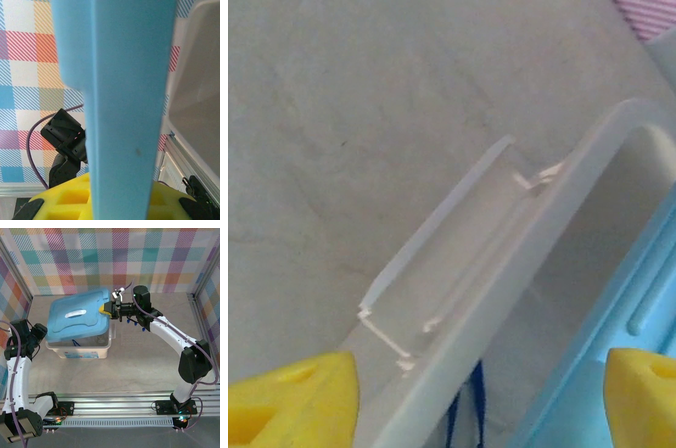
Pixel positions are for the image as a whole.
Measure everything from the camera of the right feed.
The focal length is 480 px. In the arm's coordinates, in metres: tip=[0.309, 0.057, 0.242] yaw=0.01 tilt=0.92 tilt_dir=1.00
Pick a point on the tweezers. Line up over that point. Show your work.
Tweezers: at (479, 397)
Spot straight below the gripper: (248, 344)
Gap right in the image ~ 0.153 m
Gap up in the image ~ -0.039 m
Image right, in the arm's axes = (cos(yaw), sin(yaw)) = (cos(0.01), sin(0.01)) = (1.000, 0.010)
Image up, in the arm's axes = (-sin(yaw), cos(yaw)) = (-0.010, 1.000)
Move = gap right * image right + gap up * image up = 0.153 * (1.000, 0.010) + (-0.039) * (-0.010, 1.000) = (0.153, -0.037) m
New position = tip + move = (0.309, 0.057) + (0.153, -0.037) = (0.462, 0.020) m
Length of the move = sqrt(0.153**2 + (-0.037)**2) = 0.157 m
Lined up before moving (within 0.02 m)? 0.157 >= 0.02, so no
